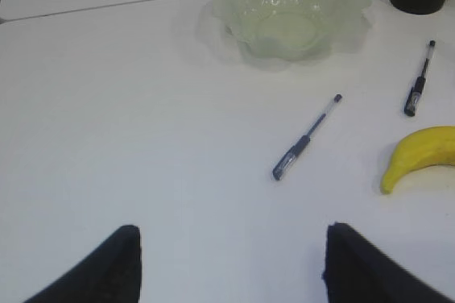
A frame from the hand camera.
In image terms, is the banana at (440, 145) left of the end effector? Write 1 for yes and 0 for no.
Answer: 0
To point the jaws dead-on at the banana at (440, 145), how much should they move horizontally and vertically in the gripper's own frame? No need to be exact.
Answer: right by 21 cm, down by 7 cm
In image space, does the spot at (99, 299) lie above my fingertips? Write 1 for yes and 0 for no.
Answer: 0
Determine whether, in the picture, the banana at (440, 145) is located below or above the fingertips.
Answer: above
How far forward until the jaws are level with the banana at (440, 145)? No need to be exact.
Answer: 28 cm
